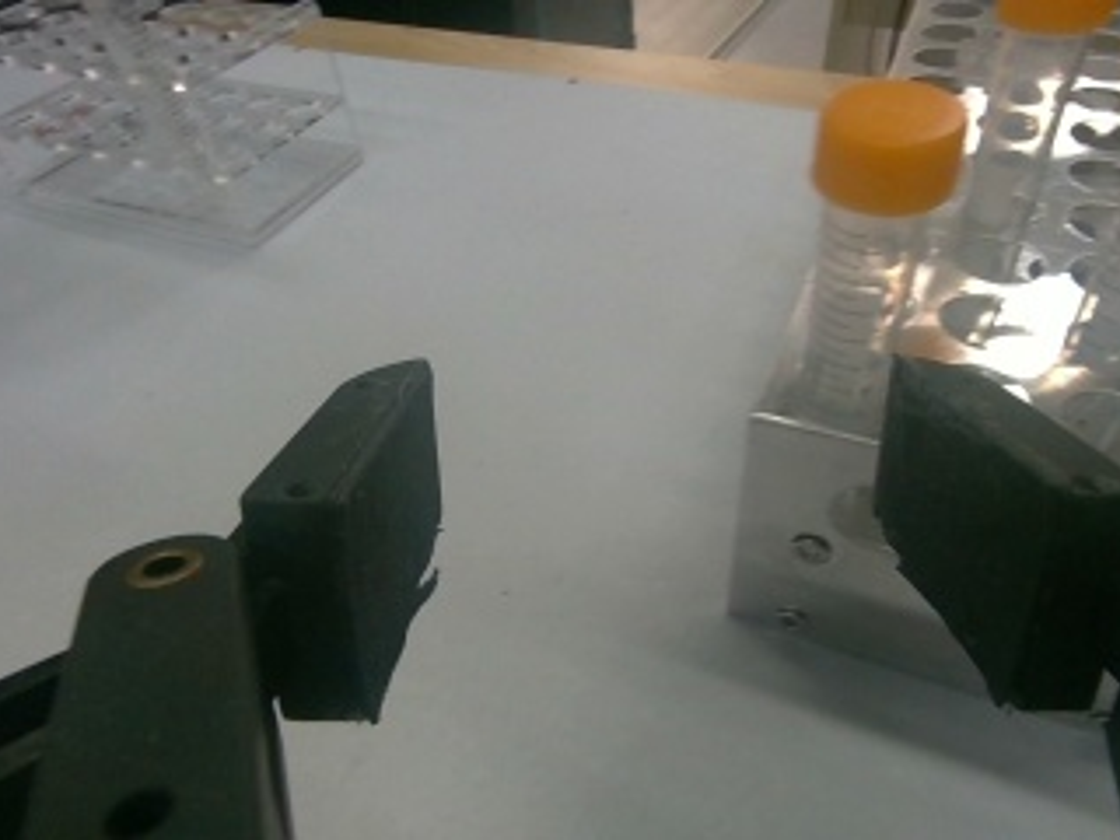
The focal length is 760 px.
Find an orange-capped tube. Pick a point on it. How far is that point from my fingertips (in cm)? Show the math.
Where the fingertips would meet: pixel (665, 464), depth ≈ 11.2 cm
Orange-capped tube: pixel (887, 166), depth ≈ 10.4 cm
Forward = object depth - fingertip depth = 10.4 - 11.2 = -0.8 cm
Right of the fingertips ≈ 3.0 cm
Down from the fingertips ≈ -4.1 cm
Total distance = √(forward² + right² + down²) = √((-0.8)² + 3.0² + (-4.1)²) = 5.1 cm
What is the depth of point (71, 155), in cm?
38.5
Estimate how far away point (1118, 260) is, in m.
0.135
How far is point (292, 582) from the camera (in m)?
0.072
